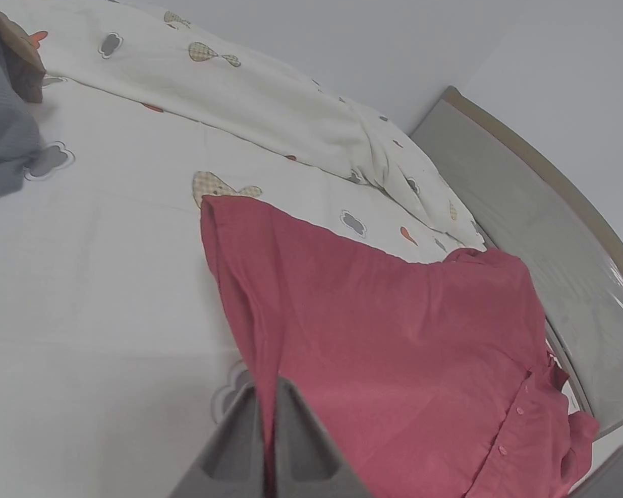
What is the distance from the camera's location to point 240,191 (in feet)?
0.819

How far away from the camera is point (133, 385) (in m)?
0.093

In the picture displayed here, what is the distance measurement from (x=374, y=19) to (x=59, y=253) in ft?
3.570

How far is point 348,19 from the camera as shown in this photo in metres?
0.706

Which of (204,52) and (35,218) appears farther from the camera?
(204,52)

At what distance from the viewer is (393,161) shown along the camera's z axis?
487 millimetres

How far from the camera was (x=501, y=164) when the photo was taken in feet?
2.987

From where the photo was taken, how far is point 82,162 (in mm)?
151

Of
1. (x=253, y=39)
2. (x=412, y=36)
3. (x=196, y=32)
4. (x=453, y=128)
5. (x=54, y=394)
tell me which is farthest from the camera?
(x=453, y=128)

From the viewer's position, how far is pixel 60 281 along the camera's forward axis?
9.7cm

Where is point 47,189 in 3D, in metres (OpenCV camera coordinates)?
(-0.175, -0.041, 0.119)

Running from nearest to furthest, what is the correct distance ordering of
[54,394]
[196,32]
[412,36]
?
[54,394], [196,32], [412,36]

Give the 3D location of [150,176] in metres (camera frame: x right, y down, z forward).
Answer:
(-0.133, -0.061, 0.188)

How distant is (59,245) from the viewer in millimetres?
107

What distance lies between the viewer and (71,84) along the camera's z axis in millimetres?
201

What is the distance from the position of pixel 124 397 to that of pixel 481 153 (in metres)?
1.274

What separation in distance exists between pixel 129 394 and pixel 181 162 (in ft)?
0.690

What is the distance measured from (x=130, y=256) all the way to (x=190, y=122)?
23.6cm

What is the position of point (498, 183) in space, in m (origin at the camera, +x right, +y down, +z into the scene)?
(0.743, -0.249, 0.921)

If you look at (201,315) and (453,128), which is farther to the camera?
(453,128)

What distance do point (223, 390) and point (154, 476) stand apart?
0.054 m

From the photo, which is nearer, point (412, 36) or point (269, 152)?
point (269, 152)

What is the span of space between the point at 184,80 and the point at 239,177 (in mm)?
182
